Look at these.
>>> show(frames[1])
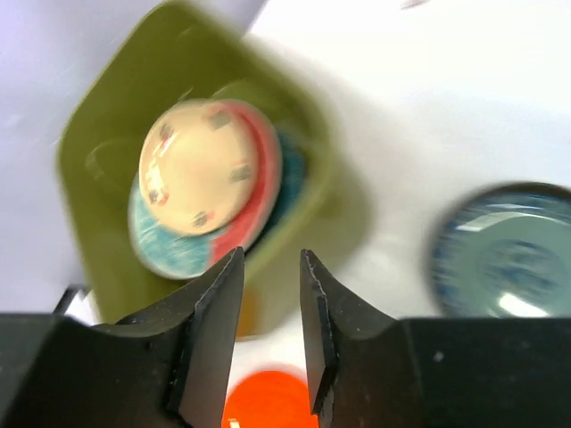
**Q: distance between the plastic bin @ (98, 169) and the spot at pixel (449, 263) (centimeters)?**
45.5 cm.

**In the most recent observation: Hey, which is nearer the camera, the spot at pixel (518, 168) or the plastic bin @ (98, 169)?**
The spot at pixel (518, 168).

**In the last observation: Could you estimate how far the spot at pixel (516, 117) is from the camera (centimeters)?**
33.4 cm.

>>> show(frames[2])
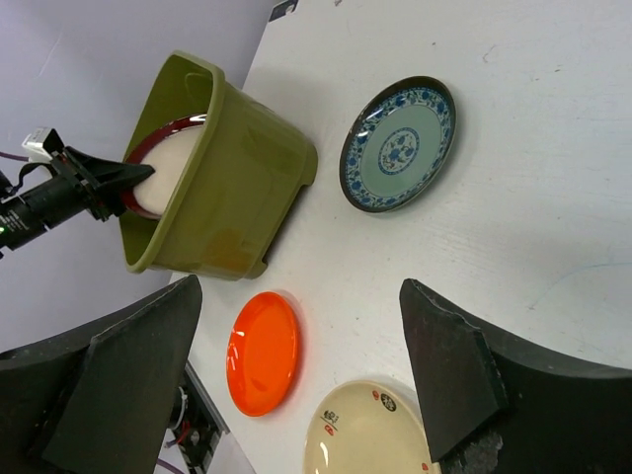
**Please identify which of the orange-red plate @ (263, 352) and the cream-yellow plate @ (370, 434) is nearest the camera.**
The cream-yellow plate.

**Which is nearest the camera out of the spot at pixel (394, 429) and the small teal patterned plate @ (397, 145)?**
The spot at pixel (394, 429).

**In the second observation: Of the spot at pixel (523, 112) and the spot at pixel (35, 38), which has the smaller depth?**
The spot at pixel (523, 112).

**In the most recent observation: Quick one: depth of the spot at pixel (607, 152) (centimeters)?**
26.2 cm.

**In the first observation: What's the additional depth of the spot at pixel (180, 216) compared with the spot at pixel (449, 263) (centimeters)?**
5.3 cm.

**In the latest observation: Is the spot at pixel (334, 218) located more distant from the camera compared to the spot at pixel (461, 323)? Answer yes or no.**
Yes.

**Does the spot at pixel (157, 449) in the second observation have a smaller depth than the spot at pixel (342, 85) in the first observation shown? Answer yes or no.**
Yes.

